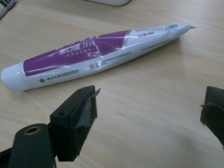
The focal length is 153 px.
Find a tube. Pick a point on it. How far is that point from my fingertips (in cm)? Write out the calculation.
Where the fingertips would meet: pixel (147, 92), depth ~ 11.2 cm
Tube: pixel (89, 54), depth ~ 15.5 cm
Forward = object depth - fingertip depth = 15.5 - 11.2 = 4.3 cm
Right of the fingertips ~ -5.6 cm
Down from the fingertips ~ -3.7 cm
Distance = sqrt(forward**2 + right**2 + down**2) = sqrt(4.3**2 + (-5.6)**2 + (-3.7)**2) = 8.0 cm
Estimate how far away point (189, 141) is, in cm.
12.5
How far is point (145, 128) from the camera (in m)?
0.134
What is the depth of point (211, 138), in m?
0.124
